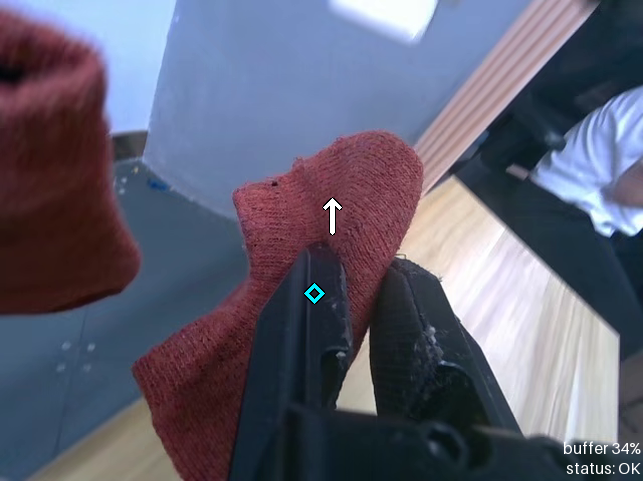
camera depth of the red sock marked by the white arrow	0.10 metres
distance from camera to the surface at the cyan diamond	0.07 metres
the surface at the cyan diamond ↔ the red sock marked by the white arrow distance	0.04 metres
